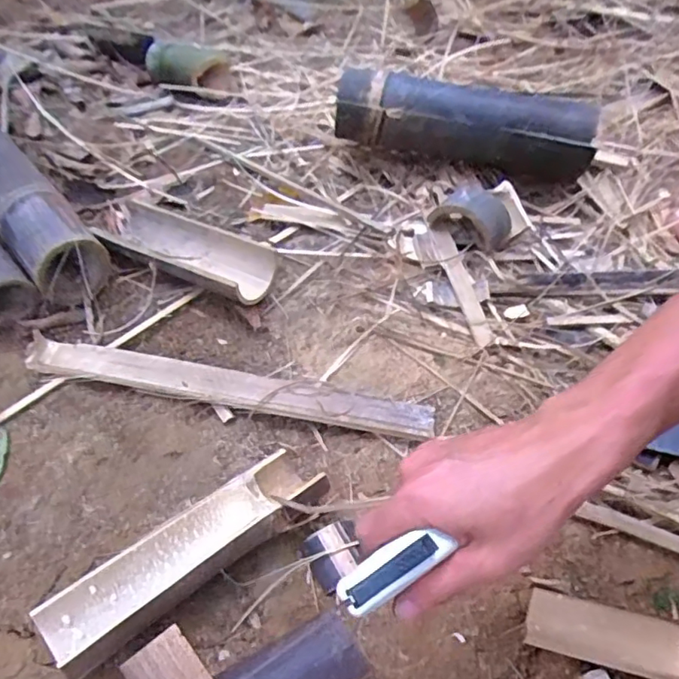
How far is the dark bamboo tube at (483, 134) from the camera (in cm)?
72.4
